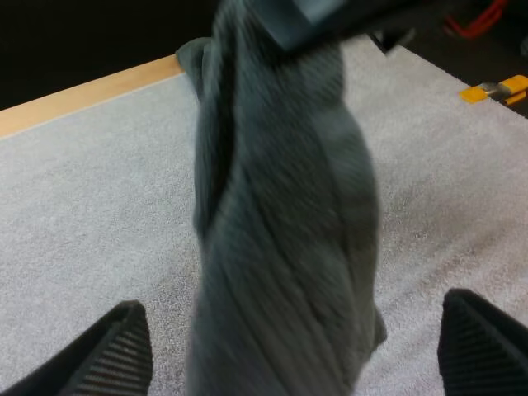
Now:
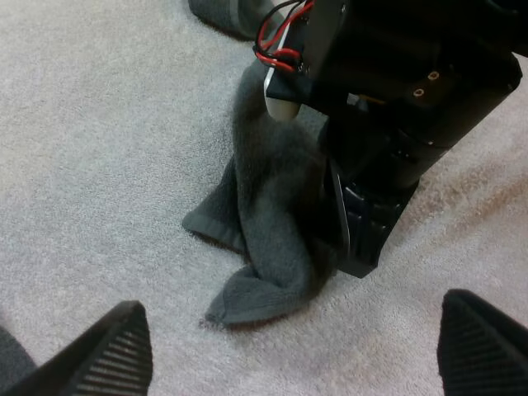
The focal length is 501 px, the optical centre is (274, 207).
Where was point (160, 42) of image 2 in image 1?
[189, 172]
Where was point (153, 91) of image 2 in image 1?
[184, 217]
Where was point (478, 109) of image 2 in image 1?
moved
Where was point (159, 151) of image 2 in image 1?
[191, 274]
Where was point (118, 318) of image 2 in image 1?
on the gripper
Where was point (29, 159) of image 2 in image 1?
[72, 291]
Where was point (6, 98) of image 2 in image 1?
[51, 235]
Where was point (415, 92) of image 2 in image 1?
moved
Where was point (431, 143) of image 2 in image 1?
moved
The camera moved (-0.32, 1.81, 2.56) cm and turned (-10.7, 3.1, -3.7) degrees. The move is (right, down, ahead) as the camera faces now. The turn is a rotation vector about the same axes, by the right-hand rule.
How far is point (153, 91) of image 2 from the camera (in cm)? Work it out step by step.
Same point in image 1: (184, 217)
Lens distortion: small
With the camera's turn undone = (184, 217) rotated by (10.7, -3.1, 3.7) degrees = (157, 115)
Parallax in y = 115 − 91 = 24 px
Pixels from centre = 115 − 207 = -92 px
Depth = (focal length × move down − pixels from centre × move ahead) ÷ parallax = (501 × 1.81 − (-92) × 2.56) ÷ 24 = (906.81 − (-235.52)) ÷ 24 = 1142.33 ÷ 24 = 47.6 cm
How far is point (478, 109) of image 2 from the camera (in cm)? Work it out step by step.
Same point in image 1: it moved, so can't triangulate
Depth by eye ≈ 25.0 cm
